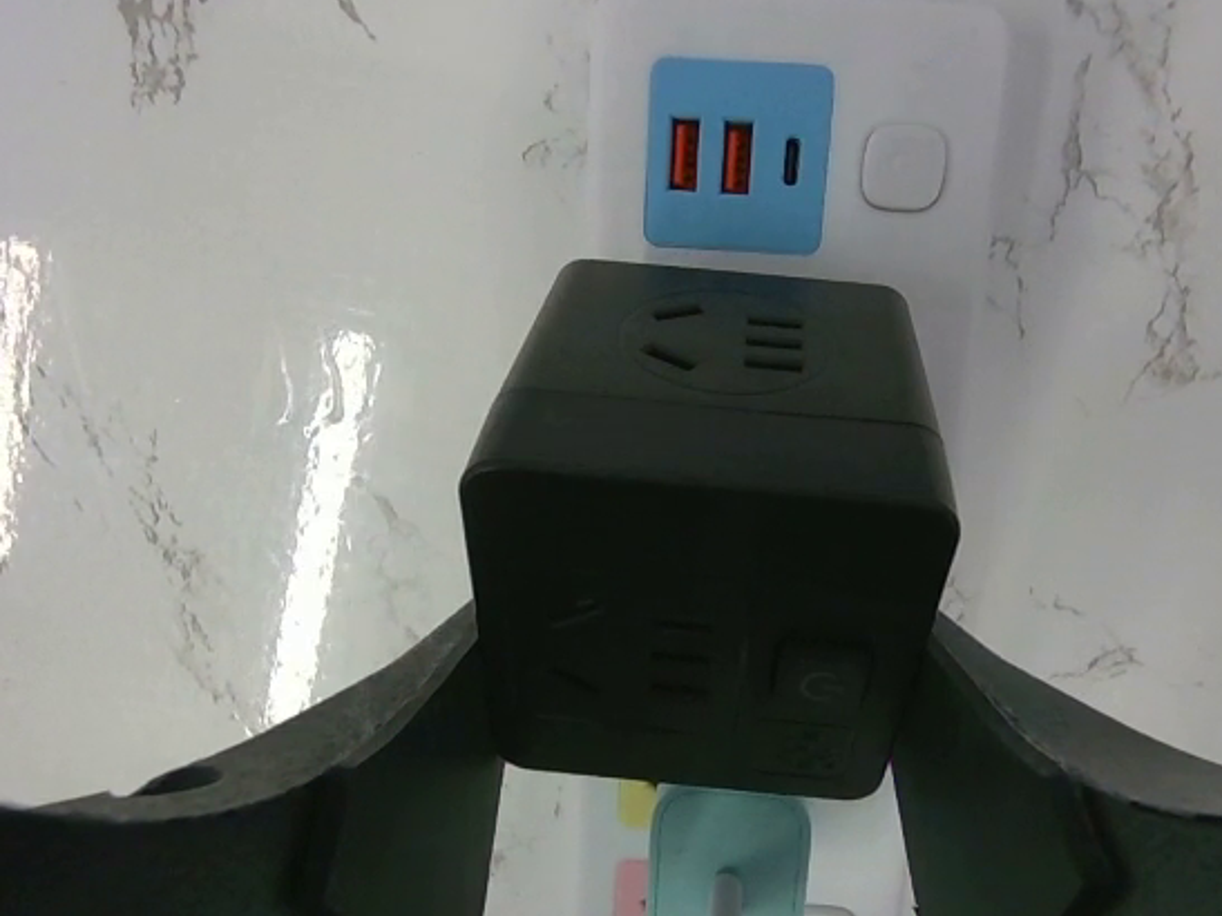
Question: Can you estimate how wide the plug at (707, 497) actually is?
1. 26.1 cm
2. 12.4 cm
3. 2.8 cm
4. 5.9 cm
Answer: 4

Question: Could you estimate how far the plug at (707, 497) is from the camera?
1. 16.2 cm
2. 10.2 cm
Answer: 2

